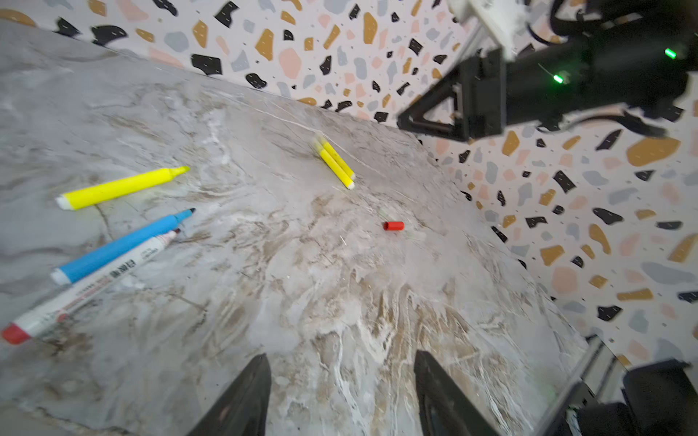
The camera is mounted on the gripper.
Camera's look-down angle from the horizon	38°
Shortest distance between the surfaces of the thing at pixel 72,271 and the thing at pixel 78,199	5 centimetres
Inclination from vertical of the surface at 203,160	90°
